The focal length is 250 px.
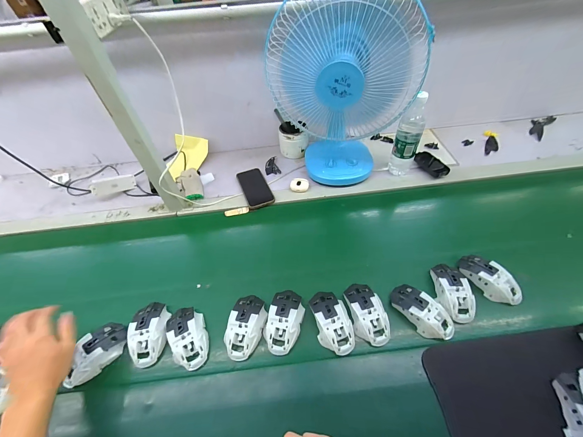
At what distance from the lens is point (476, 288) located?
51.1cm

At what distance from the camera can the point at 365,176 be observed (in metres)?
0.738

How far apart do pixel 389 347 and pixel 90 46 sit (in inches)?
28.77

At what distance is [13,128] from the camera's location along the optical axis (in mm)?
747

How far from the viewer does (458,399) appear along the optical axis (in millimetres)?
528

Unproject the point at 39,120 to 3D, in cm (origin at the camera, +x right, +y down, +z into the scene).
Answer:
(-77.4, -29.9, 77.8)

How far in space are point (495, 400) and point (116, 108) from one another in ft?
2.976

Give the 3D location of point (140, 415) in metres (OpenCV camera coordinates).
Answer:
(-0.245, 0.320, 0.411)

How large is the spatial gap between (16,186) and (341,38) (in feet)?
3.622

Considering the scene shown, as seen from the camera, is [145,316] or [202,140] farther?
[202,140]

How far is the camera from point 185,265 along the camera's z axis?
30.77 inches

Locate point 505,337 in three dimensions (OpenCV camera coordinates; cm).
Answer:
(40.3, 22.4, 47.7)

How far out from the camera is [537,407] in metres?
0.409

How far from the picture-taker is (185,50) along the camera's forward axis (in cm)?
64.4

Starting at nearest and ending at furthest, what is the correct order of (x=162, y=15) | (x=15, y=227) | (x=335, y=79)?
(x=335, y=79) → (x=162, y=15) → (x=15, y=227)

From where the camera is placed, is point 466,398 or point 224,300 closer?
point 466,398

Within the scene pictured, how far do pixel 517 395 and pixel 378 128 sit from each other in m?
0.579

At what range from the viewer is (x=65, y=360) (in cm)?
39.7

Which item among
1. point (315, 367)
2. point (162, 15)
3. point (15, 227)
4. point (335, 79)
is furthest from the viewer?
point (15, 227)

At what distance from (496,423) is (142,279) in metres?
0.888

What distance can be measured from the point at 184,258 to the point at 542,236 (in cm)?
134.4

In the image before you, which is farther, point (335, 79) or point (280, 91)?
point (280, 91)

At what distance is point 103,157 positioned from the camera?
94.5 centimetres
